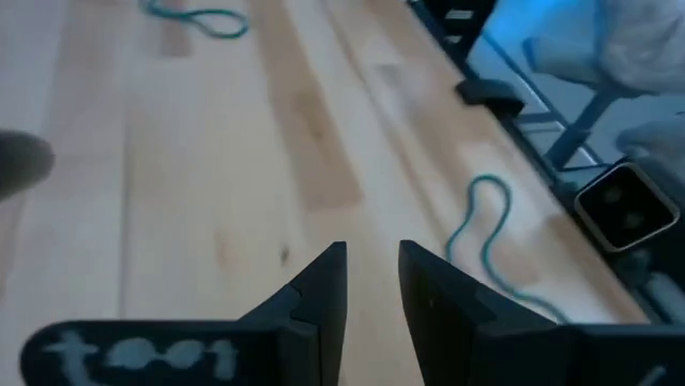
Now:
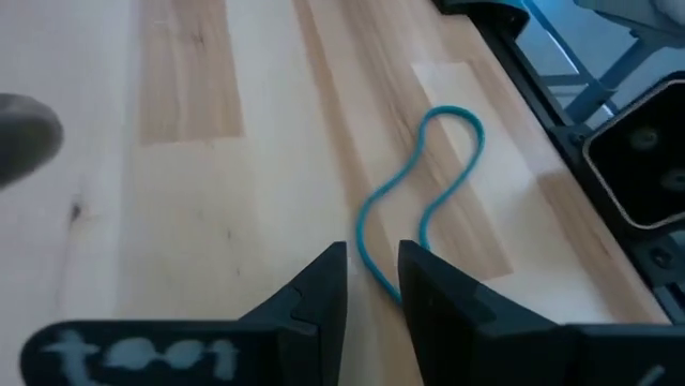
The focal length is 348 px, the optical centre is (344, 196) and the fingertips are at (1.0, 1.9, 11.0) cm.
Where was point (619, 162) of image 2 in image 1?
[599, 209]
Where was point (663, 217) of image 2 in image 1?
[631, 241]
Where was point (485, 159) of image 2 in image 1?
[513, 208]
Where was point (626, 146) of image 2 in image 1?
[602, 199]
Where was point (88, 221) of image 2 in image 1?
[292, 261]
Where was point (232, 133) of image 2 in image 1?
[357, 200]
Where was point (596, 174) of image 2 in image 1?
[587, 216]
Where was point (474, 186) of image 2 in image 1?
[509, 227]
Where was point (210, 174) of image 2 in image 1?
[351, 229]
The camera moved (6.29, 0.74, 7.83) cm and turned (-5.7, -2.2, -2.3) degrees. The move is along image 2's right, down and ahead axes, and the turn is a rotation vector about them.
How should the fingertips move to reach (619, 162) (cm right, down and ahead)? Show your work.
In image 1: (599, 209)
Lens distortion: small
Without the rotation = (599, 209) rotated by (5.7, 2.2, 2.3) degrees = (620, 185)
Shift in y = 185 - 162 = 23 px
Pixels from centre = 185 - 196 = -11 px
Depth = (focal length * move down - pixels from centre * move ahead) / shift = (348 * 0.74 - (-11) * 7.83) / 23 = (257.52 - (-86.13)) / 23 = 343.65 / 23 = 14.9 cm
Right of the camera = (x - centre x) * depth / focal length = (619 - 344) * 14.9 / 348 = 11.8 cm
Down from the camera = (y - centre y) * depth / focal length = (162 - 196) * 14.9 / 348 = -1.5 cm
Offset = (right, down, depth) - fingertips = (11.8, -1.5, 14.9) - (1.0, 1.9, 11.0) = (10.8, -3.4, 3.9) cm
Between the fingers? no
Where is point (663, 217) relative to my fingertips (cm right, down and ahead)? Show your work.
In image 1: (631, 241)
Lens distortion: small, but the shift is too small to rely on once the turn is undone
Depth ≈ 13.2 cm
Right of the camera ≈ 12.3 cm
Down from the camera ≈ 0.8 cm
Offset = (right, down, depth) - fingertips = (12.3, 0.8, 13.2) - (1.0, 1.9, 11.0) = (11.3, -1.1, 2.2) cm
Between the fingers? no
